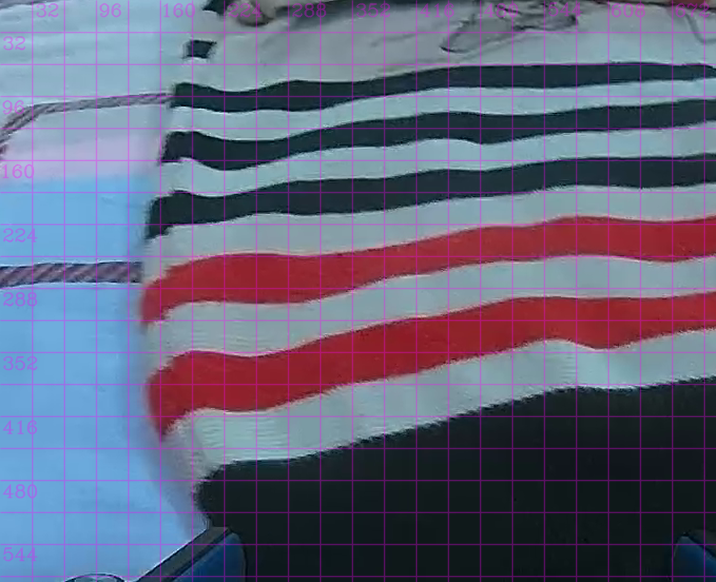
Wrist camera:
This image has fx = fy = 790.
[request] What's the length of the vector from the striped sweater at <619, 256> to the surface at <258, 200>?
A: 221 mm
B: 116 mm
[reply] B: 116 mm
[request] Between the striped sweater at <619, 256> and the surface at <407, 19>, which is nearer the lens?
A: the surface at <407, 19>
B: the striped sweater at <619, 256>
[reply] B: the striped sweater at <619, 256>
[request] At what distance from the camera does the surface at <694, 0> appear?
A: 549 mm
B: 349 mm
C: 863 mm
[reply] B: 349 mm
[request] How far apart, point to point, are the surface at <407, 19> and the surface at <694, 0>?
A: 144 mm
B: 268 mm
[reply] A: 144 mm
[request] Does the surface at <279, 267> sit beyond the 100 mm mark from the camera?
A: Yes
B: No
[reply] A: Yes
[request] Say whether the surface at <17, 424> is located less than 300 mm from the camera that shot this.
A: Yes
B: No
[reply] A: Yes
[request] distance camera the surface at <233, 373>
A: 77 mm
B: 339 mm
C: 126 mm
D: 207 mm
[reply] D: 207 mm
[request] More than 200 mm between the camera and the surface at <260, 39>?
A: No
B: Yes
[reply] B: Yes
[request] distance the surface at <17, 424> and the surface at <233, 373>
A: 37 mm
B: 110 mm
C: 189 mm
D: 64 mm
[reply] D: 64 mm
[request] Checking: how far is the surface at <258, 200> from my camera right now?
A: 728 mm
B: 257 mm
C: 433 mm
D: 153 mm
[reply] B: 257 mm
